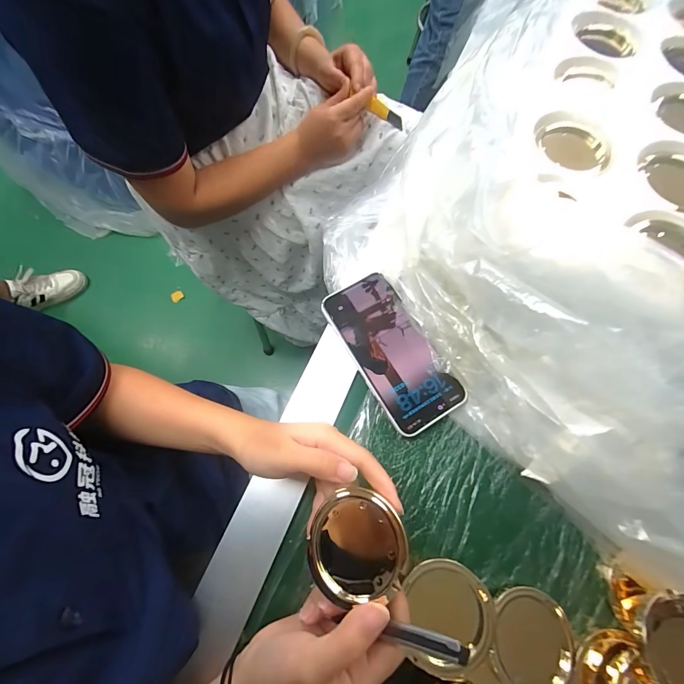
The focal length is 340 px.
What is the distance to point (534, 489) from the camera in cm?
31.3

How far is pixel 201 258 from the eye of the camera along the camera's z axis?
0.674 metres

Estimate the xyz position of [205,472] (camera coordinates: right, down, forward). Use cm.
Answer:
(-14.8, 14.2, 36.7)

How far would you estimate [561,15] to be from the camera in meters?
0.382

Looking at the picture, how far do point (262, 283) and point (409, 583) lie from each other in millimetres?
638

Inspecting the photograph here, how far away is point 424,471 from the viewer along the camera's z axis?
316 mm

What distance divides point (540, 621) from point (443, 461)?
137 mm

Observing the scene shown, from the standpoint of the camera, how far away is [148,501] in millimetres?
310

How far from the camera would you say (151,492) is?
31.7 cm

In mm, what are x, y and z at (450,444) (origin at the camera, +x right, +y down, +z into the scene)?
(103, 98, 323)

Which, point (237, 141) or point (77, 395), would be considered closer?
point (77, 395)

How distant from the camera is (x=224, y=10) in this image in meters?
0.397

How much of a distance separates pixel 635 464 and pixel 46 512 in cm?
38.8

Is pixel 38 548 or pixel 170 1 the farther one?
pixel 170 1

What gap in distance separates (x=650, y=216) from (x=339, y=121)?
1.264 feet

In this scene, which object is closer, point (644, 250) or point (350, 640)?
point (350, 640)

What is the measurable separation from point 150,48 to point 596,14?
0.504m

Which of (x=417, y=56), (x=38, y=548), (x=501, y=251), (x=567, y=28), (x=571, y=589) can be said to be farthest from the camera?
(x=417, y=56)

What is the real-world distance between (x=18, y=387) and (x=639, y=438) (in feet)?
1.417

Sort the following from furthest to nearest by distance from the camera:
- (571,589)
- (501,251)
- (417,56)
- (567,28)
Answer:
(417,56) → (567,28) → (571,589) → (501,251)

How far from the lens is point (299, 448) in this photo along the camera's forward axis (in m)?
0.245

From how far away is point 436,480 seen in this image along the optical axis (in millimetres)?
314

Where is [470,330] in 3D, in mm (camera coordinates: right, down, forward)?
(109, -9, 286)
